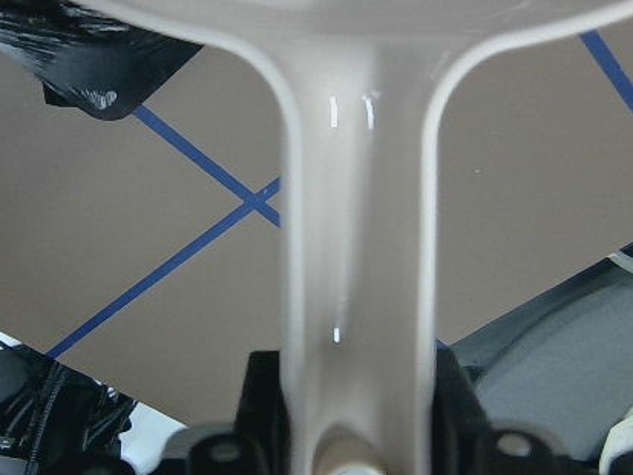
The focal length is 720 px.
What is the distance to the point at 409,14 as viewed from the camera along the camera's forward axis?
19.0 centimetres

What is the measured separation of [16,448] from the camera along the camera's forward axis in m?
0.726

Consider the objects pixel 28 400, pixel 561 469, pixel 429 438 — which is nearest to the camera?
pixel 561 469

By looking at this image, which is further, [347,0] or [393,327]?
[347,0]

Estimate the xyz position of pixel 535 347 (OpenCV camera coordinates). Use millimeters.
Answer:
(351, 176, 1163)

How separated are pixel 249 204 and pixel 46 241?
14.8 cm

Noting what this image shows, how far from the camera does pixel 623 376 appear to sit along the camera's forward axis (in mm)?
1223

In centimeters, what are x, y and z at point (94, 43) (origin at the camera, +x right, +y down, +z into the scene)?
(-9.6, -8.4, 30.5)

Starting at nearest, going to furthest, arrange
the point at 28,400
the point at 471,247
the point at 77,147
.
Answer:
the point at 77,147, the point at 471,247, the point at 28,400

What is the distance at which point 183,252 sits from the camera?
0.530 m

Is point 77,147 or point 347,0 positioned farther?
point 77,147

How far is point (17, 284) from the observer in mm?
534

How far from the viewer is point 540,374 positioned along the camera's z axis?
119.9 centimetres

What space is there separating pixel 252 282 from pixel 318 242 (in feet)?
1.354

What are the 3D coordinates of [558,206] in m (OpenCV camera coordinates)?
(0.180, -0.023, 0.536)

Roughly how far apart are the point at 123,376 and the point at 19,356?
0.139 m

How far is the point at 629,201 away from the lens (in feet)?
1.769

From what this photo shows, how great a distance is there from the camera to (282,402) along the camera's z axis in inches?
5.69

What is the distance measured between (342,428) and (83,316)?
456 mm

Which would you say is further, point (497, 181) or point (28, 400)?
point (28, 400)

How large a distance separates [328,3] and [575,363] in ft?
3.673

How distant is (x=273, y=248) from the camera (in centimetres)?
53.6

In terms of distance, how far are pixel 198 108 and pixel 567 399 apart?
3.289 feet
